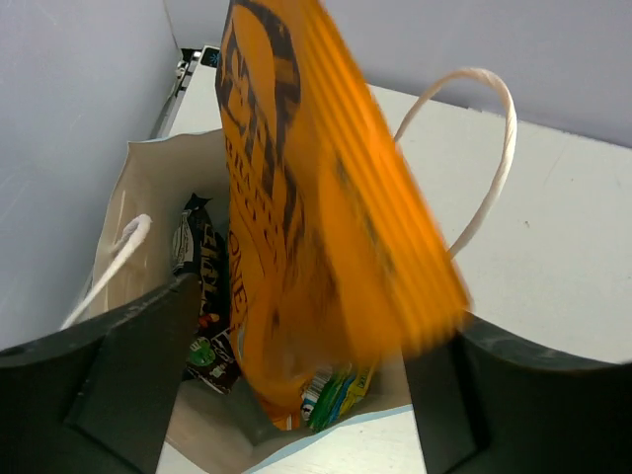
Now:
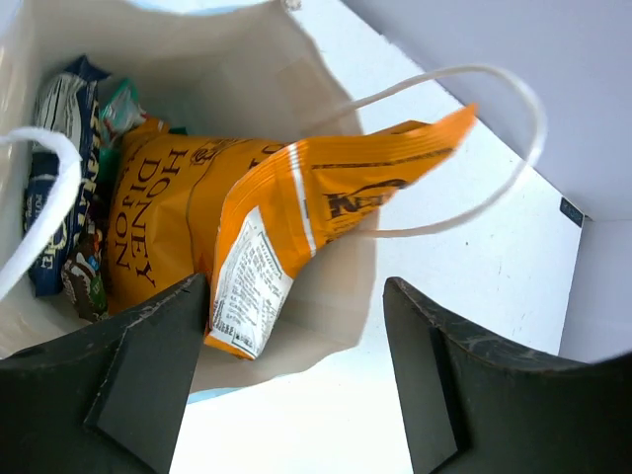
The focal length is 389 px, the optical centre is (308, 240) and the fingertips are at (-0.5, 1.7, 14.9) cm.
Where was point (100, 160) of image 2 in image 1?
[218, 268]
